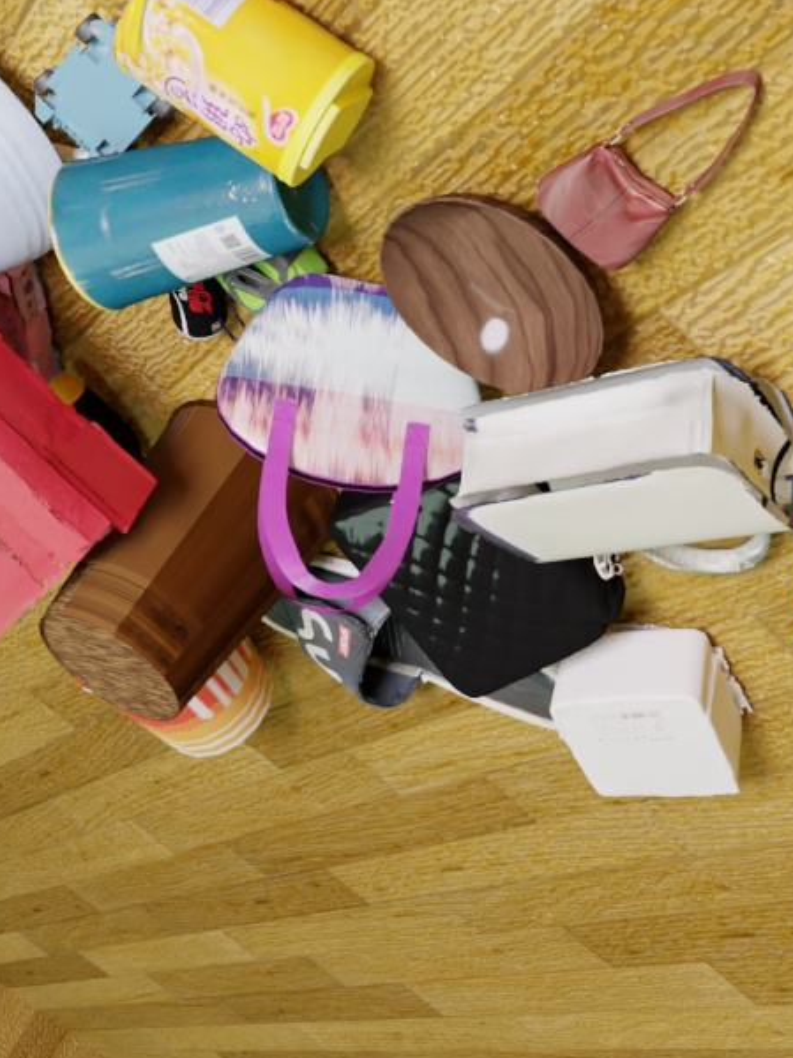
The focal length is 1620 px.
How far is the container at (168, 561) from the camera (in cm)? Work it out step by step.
Edge pixels: (259, 461), (87, 689)
Actual size parallel to the image plane ≈ 17.9 cm
Apparent size = √((259 - 87)² + (689 - 461)²) = 286 px
Distance from the camera = focal length · actual size / apparent size = 1620 · 17.9 / 286 = 101.4 cm
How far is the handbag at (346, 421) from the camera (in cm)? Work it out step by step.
Edge pixels: (346, 278), (346, 608)
Actual size parallel to the image plane ≈ 16.6 cm
Apparent size = 608 - 278 = 330 px
Distance from the camera = focal length · actual size / apparent size = 1620 · 16.6 / 330 = 81.5 cm
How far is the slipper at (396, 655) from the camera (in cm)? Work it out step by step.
Edge pixels: (283, 597), (548, 729)
Actual size parallel to the image plane ≈ 19.9 cm
Apparent size = √((548 - 283)² + (729 - 597)²) = 296 px
Distance from the camera = focal length · actual size / apparent size = 1620 · 19.9 / 296 = 108.9 cm
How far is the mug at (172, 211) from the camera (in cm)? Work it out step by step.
Edge pixels: (52, 243), (328, 188)
Actual size parallel to the image plane ≈ 13.9 cm
Apparent size = √((328 - 52)² + (243 - 188)²) = 281 px
Distance from the camera = focal length · actual size / apparent size = 1620 · 13.9 / 281 = 80.1 cm
